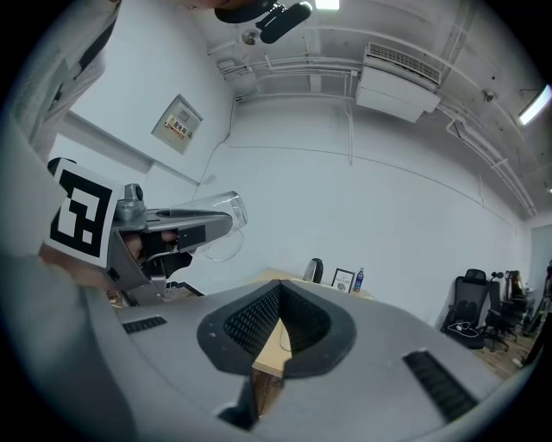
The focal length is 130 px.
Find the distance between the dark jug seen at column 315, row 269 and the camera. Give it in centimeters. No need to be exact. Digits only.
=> 101
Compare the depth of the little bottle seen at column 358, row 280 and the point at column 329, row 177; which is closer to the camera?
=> little bottle seen at column 358, row 280
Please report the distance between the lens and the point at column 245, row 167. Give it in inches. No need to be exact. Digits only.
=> 63
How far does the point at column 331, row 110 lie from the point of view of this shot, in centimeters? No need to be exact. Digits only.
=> 143
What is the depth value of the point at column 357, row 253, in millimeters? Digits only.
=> 1151
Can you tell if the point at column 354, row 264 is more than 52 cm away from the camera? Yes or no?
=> Yes.
